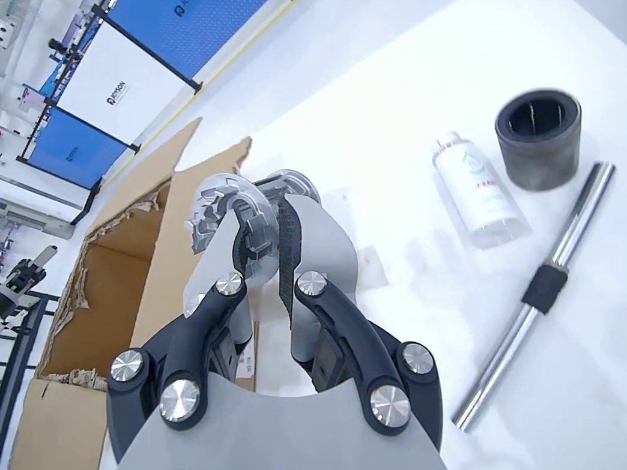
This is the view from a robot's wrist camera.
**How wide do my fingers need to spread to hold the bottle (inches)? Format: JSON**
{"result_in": 1.8}

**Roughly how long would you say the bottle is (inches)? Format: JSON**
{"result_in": 4.4}

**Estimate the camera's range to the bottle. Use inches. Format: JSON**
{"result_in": 9.1}

